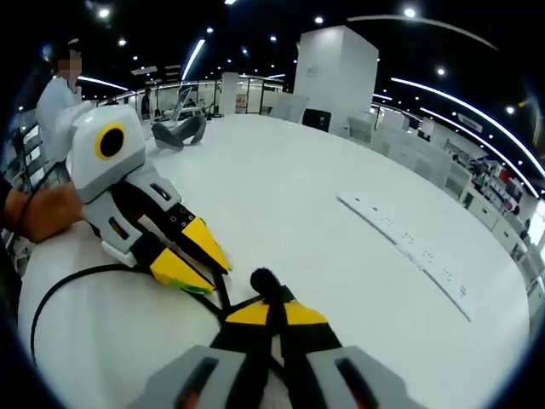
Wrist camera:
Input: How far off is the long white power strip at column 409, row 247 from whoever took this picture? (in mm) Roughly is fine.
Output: 197
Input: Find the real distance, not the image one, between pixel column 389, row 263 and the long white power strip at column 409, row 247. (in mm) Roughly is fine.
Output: 61
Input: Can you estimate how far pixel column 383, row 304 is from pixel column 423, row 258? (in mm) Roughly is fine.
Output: 120
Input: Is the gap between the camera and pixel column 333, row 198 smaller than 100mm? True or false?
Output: False.
